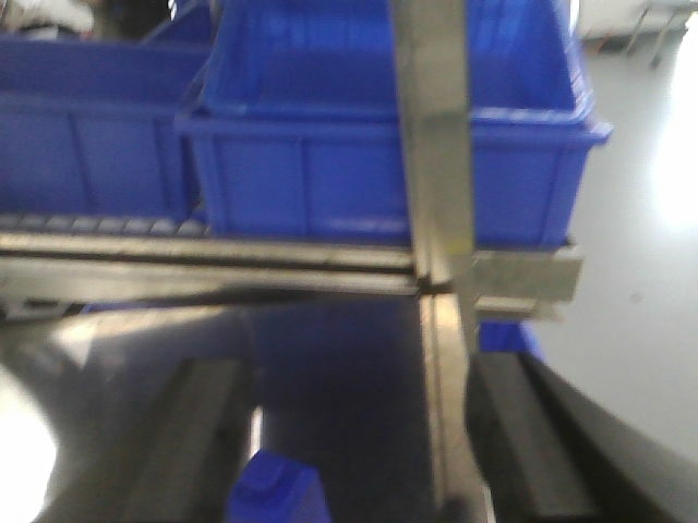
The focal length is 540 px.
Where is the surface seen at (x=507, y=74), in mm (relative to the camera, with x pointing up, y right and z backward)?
(253, 237, -812)

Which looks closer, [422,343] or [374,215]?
[422,343]

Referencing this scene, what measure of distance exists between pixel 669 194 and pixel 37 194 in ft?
6.968

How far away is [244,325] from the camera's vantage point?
58.3cm

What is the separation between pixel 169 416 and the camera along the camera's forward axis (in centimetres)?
9.5

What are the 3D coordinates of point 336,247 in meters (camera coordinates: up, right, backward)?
(-0.005, -0.014, -0.637)

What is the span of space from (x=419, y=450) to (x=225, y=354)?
0.717ft

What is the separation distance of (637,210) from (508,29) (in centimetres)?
146.9

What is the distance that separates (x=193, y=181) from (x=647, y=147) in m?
2.356

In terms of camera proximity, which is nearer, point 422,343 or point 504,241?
point 422,343

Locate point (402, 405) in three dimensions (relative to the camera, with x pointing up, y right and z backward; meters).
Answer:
(-0.138, 0.046, -0.462)

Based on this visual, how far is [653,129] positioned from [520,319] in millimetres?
2412

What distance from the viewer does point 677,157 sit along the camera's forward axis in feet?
7.673

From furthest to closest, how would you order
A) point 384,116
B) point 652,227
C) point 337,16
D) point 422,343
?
point 652,227
point 337,16
point 384,116
point 422,343

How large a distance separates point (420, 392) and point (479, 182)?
25.3 centimetres

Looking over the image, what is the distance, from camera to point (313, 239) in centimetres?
65.1

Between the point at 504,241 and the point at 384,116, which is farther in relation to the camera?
the point at 504,241

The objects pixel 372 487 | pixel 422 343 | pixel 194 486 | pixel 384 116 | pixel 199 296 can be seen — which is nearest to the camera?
pixel 194 486

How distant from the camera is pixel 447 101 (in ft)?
1.614

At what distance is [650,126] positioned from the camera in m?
2.663

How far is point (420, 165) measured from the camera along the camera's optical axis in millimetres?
527

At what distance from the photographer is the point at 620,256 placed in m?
1.782

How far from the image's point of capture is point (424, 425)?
0.444 meters
